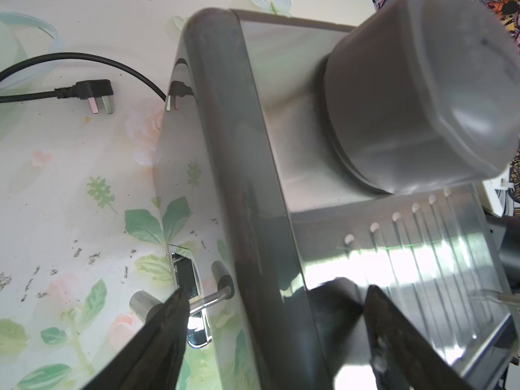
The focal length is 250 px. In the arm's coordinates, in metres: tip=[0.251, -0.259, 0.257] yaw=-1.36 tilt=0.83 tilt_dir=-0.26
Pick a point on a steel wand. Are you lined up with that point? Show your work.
Steel wand: pixel (197, 305)
Going straight down, the gripper lands at: (279, 303)
Error right in the image ≈ -0.020 m
Error up in the image ≈ -0.010 m
Image right, in the arm's axes = (cos(yaw), sin(yaw)) = (cos(-1.36), sin(-1.36)) = (0.209, -0.978)
Image up, in the arm's axes = (-sin(yaw), cos(yaw)) = (0.978, 0.209)
Move = error right × image right + error up × image up = -0.020 × (0.209, -0.978) + (-0.010) × (0.978, 0.209) = (-0.014, 0.017) m
New position = tip + move = (0.251, -0.259) + (-0.014, 0.017) = (0.237, -0.242) m
Length of the move = √((-0.014)² + 0.017²) = 0.022 m
Lined up (within 0.02 m)? 0.022 ≥ 0.02, so no
